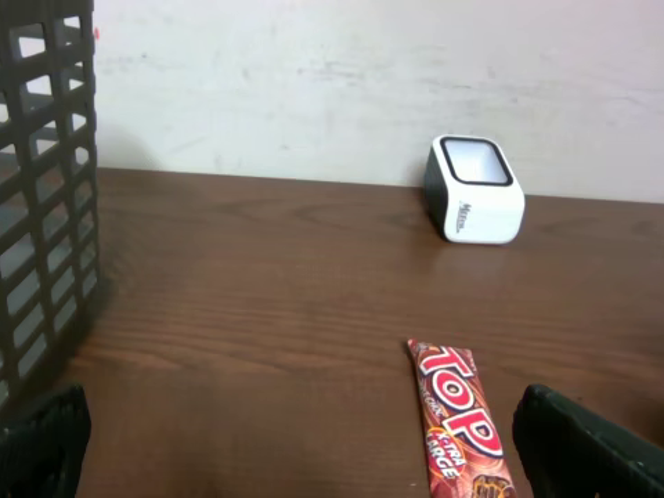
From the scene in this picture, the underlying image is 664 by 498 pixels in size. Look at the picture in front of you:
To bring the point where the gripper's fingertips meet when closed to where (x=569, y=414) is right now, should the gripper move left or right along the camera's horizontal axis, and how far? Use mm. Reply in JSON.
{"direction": "right", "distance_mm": 50}

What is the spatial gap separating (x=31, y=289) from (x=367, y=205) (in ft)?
1.338

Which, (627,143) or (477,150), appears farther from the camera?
(627,143)

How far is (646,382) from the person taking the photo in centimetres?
36.1

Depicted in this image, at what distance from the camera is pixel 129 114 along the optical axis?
0.558 m

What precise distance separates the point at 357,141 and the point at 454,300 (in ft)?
0.894

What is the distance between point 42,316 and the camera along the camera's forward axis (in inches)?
9.90

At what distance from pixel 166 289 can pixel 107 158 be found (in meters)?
0.303

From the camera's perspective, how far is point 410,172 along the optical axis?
0.631 metres

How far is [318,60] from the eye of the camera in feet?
1.784

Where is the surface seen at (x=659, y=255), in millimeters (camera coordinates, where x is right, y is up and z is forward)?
(380, -7, 547)

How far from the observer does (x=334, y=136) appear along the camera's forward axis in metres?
0.595

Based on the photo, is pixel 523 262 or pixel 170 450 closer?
pixel 170 450

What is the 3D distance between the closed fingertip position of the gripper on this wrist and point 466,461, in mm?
209

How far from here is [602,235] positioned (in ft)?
1.881

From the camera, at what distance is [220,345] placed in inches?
13.23

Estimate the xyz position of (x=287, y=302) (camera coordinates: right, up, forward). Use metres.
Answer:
(-0.040, -0.046, 0.390)

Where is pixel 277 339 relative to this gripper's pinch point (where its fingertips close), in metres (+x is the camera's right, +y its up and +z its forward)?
(-0.035, -0.037, 0.255)

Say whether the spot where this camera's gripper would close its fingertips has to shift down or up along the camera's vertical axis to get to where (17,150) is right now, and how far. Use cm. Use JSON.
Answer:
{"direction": "up", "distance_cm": 8.0}

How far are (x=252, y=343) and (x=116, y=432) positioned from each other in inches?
4.42

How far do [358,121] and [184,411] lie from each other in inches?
16.83

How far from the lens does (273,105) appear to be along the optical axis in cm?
56.8

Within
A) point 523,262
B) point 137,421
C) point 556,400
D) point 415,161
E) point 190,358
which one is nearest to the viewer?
point 556,400

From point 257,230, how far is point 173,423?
253 mm

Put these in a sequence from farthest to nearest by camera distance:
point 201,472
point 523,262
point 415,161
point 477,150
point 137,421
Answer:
point 415,161
point 477,150
point 523,262
point 137,421
point 201,472

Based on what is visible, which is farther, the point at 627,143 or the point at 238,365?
the point at 627,143

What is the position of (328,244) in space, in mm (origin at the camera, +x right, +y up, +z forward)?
(-5, 5, 482)
